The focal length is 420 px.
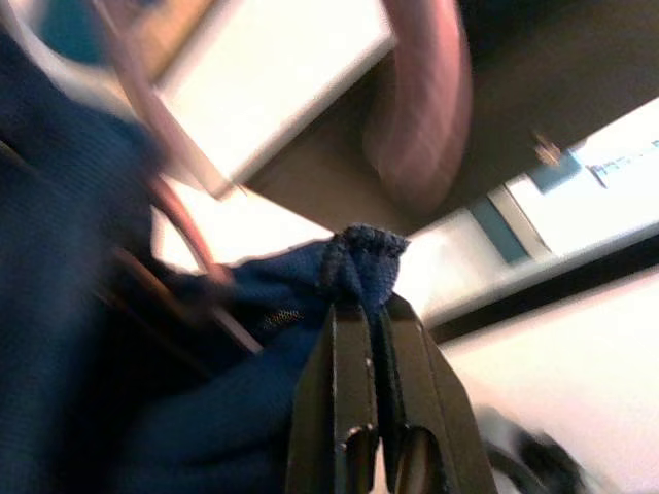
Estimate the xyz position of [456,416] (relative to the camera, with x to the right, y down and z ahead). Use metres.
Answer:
(0.022, 0.031, 0.072)

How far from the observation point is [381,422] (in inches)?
2.94

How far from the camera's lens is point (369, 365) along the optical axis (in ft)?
0.254

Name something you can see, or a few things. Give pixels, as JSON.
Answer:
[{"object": "pink hook", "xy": [422, 103]}]

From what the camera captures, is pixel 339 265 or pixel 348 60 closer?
pixel 339 265

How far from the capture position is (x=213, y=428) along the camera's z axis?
106 millimetres

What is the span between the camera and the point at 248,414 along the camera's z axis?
10.3 cm

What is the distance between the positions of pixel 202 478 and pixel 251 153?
1030 mm

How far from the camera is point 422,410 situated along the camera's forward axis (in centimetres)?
7.1

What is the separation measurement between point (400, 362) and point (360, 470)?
2.1 centimetres

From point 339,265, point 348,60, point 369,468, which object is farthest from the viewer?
point 348,60

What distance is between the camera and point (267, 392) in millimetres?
104

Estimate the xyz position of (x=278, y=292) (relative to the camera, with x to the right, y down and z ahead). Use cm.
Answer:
(-1.5, 1.6, 12.2)

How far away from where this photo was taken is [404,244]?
0.378 feet

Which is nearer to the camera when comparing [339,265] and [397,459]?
[397,459]

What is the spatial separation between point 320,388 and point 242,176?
3.540 ft

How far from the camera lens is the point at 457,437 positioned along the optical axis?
0.225 ft

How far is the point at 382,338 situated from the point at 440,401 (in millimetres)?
18
